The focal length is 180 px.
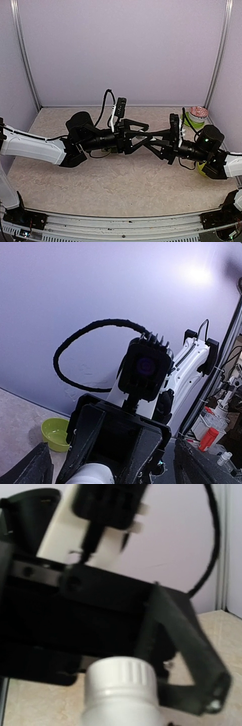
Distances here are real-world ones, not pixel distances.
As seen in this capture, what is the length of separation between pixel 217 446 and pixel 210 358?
22.87 inches

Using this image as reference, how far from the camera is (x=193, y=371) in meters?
0.374

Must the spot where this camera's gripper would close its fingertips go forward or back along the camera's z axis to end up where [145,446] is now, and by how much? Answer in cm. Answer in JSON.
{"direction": "forward", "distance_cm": 3.5}

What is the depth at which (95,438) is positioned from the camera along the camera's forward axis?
0.136 meters

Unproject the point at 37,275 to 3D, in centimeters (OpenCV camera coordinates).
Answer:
(-29.2, -31.4, 53.5)

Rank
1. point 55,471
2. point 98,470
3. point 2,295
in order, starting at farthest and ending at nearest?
point 2,295
point 55,471
point 98,470

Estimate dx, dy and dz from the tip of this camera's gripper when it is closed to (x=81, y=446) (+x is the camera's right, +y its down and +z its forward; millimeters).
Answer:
(-23, 8, 20)

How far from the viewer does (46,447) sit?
8.9 centimetres

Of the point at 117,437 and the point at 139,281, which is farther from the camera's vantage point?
the point at 139,281

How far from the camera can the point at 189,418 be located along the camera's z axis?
2.318 ft

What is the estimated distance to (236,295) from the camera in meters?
0.598

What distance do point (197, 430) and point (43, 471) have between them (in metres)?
0.869

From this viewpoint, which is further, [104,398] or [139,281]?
[104,398]

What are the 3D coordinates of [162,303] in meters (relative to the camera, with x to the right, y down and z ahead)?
(0.147, -0.207, 0.592)

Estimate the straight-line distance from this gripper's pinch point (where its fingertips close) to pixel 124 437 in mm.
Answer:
64

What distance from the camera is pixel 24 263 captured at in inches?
20.36

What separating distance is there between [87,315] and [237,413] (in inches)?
121.99

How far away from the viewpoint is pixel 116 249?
1.744 ft

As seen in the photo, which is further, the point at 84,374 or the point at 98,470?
the point at 84,374

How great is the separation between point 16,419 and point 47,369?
228 mm

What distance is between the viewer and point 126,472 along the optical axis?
10.6 centimetres

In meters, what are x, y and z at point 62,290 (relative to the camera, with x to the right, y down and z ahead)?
(-0.198, -0.248, 0.558)

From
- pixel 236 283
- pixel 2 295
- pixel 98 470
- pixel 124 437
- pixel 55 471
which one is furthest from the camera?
pixel 236 283

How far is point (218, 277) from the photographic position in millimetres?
575

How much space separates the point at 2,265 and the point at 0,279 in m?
0.061

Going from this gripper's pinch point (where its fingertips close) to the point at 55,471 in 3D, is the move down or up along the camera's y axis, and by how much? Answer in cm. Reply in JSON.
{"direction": "down", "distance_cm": 21.0}

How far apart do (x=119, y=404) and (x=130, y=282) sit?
1.650 ft
